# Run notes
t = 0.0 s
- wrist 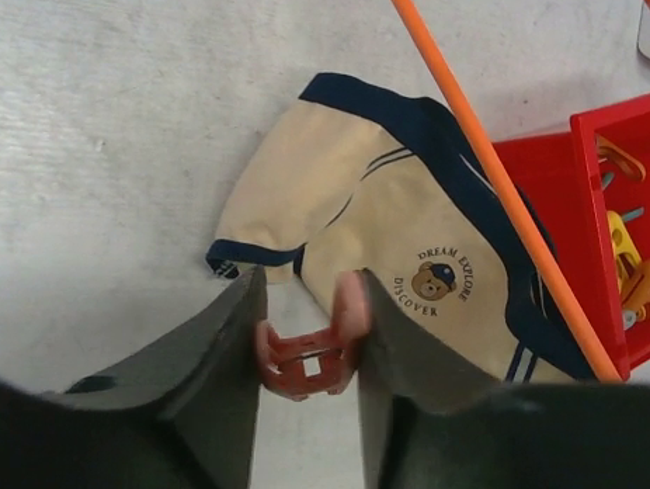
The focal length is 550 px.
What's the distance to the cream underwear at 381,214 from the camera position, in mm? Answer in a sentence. The depth of the cream underwear at 381,214 is 258 millimeters.
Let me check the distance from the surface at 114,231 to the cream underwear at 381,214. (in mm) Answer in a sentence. As the crow flies, the surface at 114,231 to the cream underwear at 381,214 is 118 millimeters.
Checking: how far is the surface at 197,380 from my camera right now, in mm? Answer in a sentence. The image puts the surface at 197,380 at a depth of 77 millimeters.
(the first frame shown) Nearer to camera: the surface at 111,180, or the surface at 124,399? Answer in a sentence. Of the surface at 111,180 and the surface at 124,399, the shallower in depth is the surface at 124,399.
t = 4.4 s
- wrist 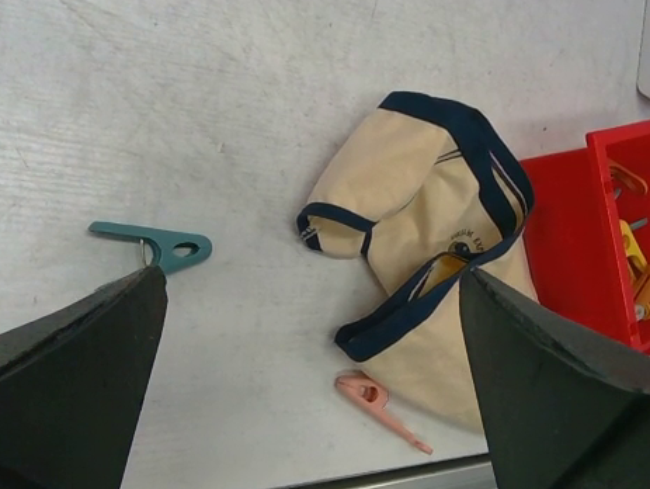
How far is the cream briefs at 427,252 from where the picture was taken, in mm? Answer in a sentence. The camera sees the cream briefs at 427,252 at a depth of 327 millimeters.
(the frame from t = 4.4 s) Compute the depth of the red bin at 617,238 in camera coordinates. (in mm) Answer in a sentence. The estimated depth of the red bin at 617,238 from the camera is 332 millimeters.
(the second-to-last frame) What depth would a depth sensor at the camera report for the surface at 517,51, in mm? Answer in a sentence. The surface at 517,51 lies at roughly 348 millimeters from the camera.
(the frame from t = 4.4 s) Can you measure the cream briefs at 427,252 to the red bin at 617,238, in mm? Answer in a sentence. The cream briefs at 427,252 and the red bin at 617,238 sit about 118 millimeters from each other.
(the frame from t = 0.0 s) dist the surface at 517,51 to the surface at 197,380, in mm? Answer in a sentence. As the crow flies, the surface at 517,51 to the surface at 197,380 is 338 millimeters.
